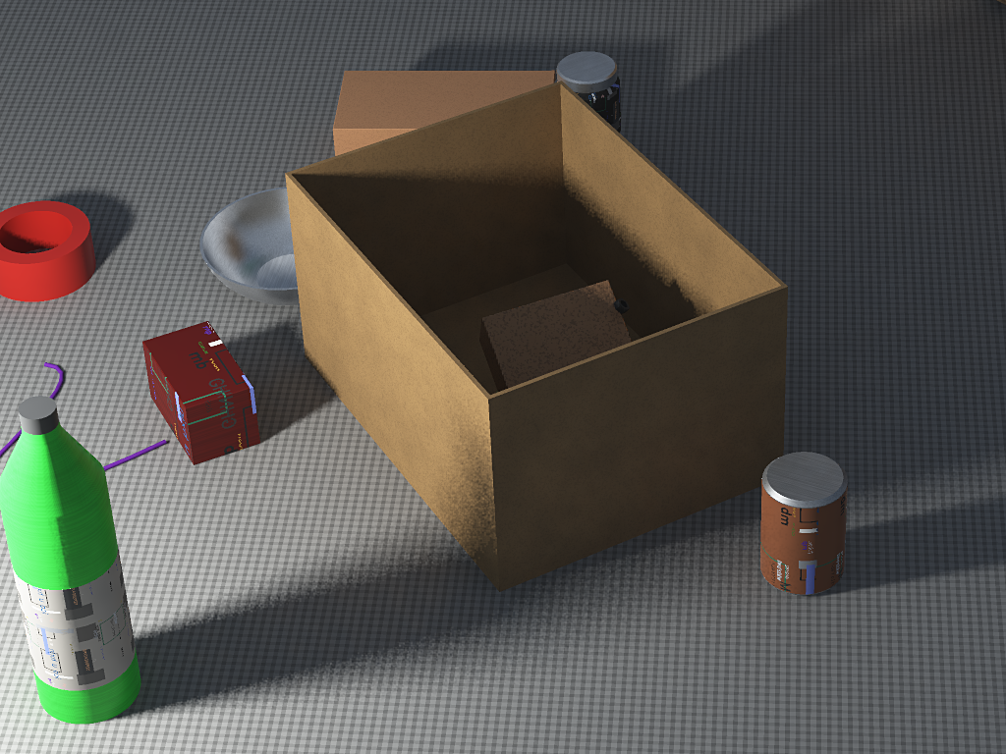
How far does the can at pixel (x=803, y=522) lie from the point of view of this shot? Answer in feet.
Answer:
7.8 ft.
how far away is the bottle at pixel (x=68, y=571) from the camera in this shot
Answer in feet.
Answer:
7.4 ft.
Depth of the box at pixel (x=201, y=393) from the viewer? Answer in feet.
Answer:
8.5 ft.
How far does point (x=519, y=649) lie from the point of view of this shot? Answer in feet.
Answer:
7.9 ft.
What's the distance from my viewpoint to point (x=548, y=533)? Answer in feet.
Answer:
8.1 ft.
What depth would a depth sensor at the camera report for point (x=825, y=516)? Answer in feet.
Answer:
7.8 ft.
